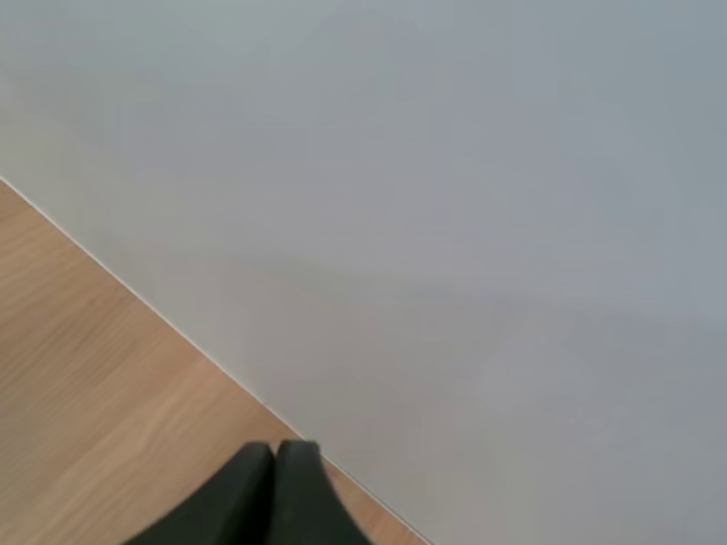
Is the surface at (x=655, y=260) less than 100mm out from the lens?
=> No
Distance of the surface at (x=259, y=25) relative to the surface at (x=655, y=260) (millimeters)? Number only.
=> 200
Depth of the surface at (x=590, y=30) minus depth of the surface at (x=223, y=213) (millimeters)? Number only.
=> -167
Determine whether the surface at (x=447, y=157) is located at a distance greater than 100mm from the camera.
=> Yes
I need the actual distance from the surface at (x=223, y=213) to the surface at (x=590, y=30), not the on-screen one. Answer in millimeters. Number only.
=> 239
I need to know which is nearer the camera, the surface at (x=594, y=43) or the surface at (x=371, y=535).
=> surface at (x=594, y=43)
